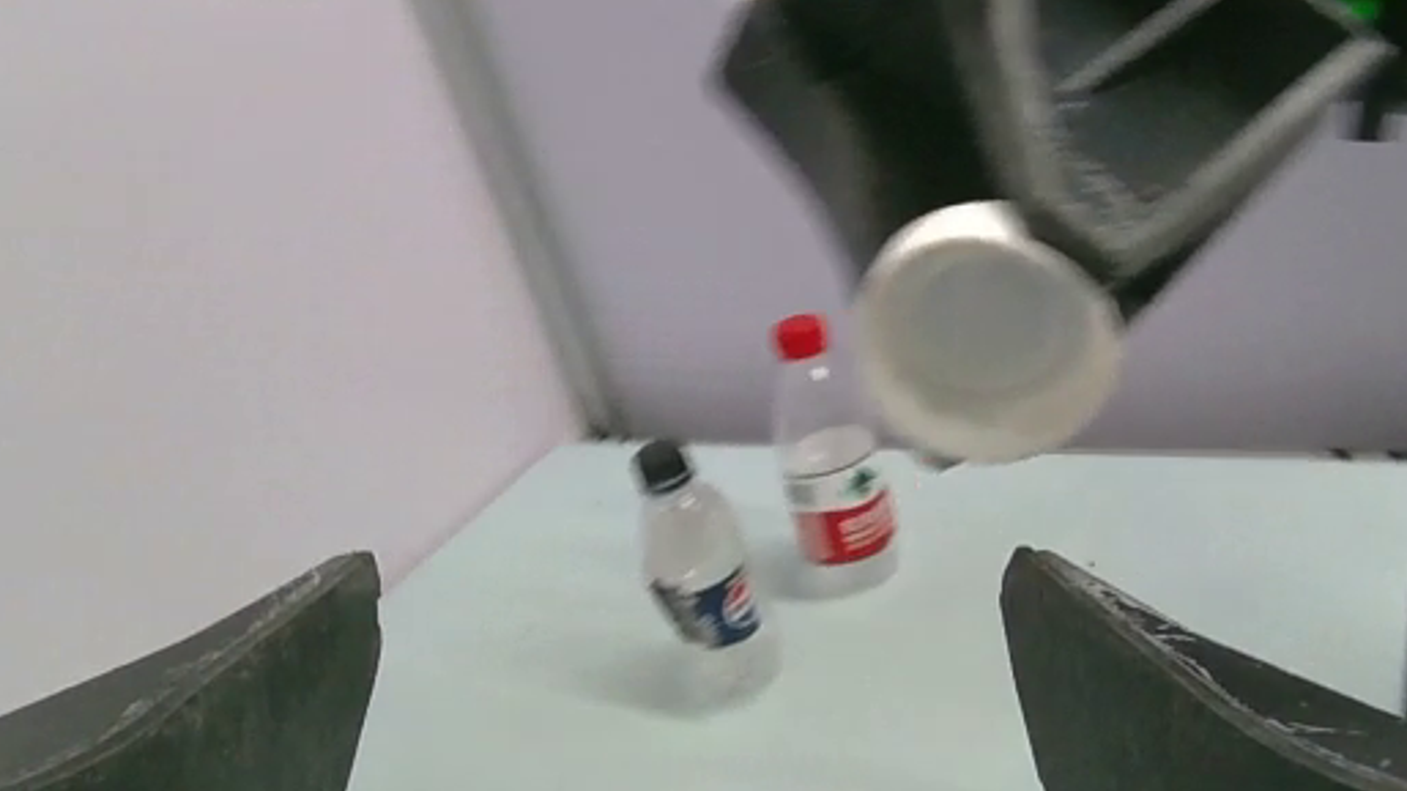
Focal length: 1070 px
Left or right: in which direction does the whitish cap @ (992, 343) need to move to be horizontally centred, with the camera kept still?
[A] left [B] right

[A] left

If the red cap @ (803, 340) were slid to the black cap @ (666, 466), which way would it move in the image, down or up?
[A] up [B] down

[B] down

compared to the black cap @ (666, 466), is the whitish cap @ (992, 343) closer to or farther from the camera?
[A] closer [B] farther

[A] closer

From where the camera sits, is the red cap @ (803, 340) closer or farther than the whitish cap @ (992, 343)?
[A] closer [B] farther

[B] farther

